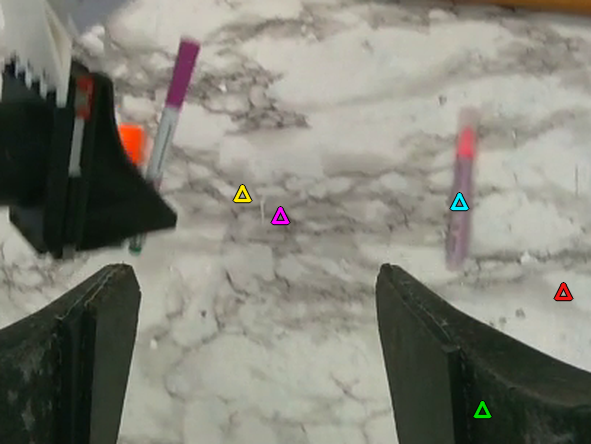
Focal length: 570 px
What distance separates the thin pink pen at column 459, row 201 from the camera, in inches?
15.9
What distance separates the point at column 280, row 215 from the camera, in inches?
17.5
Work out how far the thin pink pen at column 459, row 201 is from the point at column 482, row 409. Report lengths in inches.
13.5
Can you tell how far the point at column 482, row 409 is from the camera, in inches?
2.9
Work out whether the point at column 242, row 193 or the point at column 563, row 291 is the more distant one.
point at column 242, row 193
